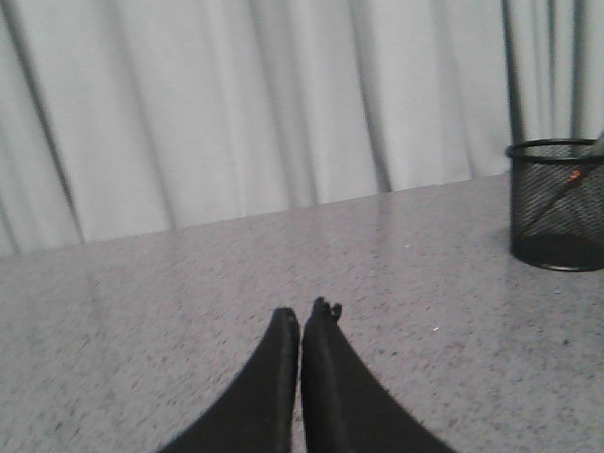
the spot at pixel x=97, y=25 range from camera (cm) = 51.5
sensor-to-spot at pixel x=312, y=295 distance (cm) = 40.1
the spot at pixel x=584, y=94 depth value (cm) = 75.9
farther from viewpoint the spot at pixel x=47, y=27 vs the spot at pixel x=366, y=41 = spot at pixel x=366, y=41
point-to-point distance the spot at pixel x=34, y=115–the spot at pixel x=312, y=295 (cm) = 37.1
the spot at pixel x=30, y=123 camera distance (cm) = 51.7
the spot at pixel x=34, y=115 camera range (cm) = 51.8
